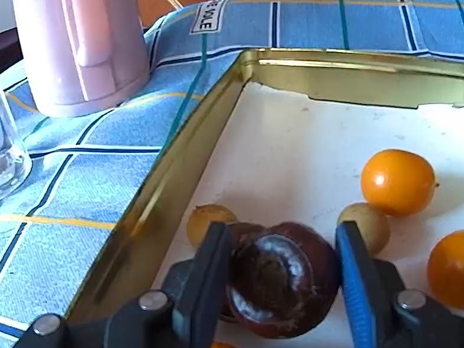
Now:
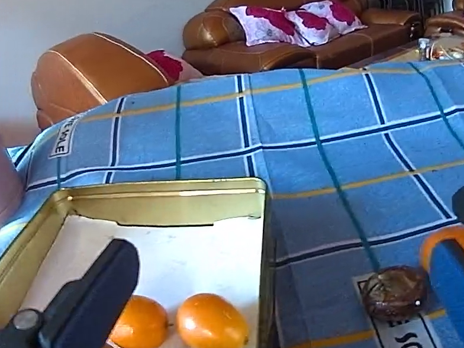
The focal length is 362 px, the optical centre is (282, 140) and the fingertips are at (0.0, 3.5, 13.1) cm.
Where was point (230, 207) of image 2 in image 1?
[442, 90]
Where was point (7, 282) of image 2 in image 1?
[196, 141]
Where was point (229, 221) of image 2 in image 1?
[434, 106]
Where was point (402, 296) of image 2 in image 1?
out of view
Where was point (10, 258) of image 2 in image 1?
[201, 115]
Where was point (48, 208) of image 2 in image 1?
[235, 69]
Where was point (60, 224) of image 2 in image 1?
[239, 91]
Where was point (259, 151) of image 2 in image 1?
[427, 56]
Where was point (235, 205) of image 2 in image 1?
[448, 88]
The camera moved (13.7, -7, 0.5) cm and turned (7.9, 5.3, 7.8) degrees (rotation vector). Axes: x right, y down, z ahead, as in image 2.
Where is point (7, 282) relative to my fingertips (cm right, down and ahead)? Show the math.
In image 1: (196, 141)
Lens distortion: too large to triangulate
Estimated depth ≈ 19.5 cm
Right of the camera ≈ -20.3 cm
Down from the camera ≈ 10.5 cm
From the fingertips = (right, down, depth) - fingertips = (-20.3, 10.5, 19.5) - (0.0, 3.5, 13.1) = (-20.3, 7.0, 6.4) cm
Would closing now pinch that exact spot? no
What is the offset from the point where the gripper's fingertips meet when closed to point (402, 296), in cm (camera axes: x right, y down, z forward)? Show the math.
In image 1: out of view, so can't triangulate
Estimated depth ≈ 19.1 cm
Right of the camera ≈ 7.1 cm
Down from the camera ≈ 9.2 cm
From the fingertips = (right, down, depth) - fingertips = (7.1, 9.2, 19.1) - (0.0, 3.5, 13.1) = (7.1, 5.7, 6.0) cm
Would closing now pinch that exact spot? no
